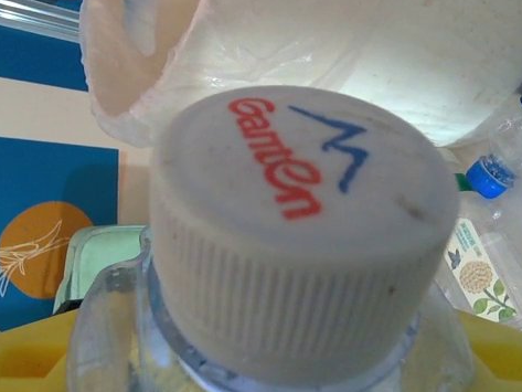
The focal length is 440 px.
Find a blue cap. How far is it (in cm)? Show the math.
Pixel: (482, 180)
Edge pixels: (471, 166), (501, 194)
Apparent size = √((501 - 471)² + (194 - 166)²) = 41 px
True size ≈ 3.0 cm
Distance = focal length · true size / apparent size = 440 · 3.0 / 41 = 32.2 cm
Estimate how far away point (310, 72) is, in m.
0.197
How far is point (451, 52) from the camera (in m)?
0.246
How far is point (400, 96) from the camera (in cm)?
25.7
